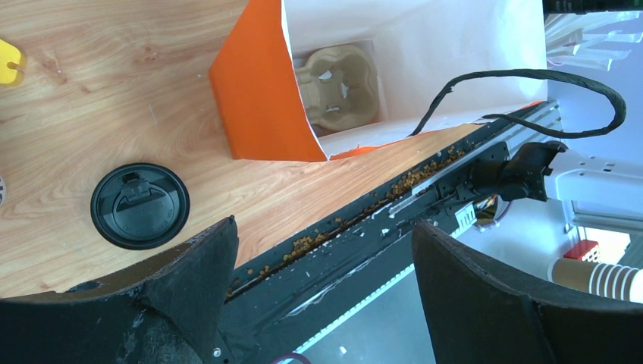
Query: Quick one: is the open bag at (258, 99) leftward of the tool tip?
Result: Yes.
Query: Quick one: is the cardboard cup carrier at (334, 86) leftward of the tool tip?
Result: No.
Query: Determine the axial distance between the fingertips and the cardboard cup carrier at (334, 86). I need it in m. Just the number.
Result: 0.311
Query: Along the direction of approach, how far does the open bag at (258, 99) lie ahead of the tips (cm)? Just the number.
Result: 12.3
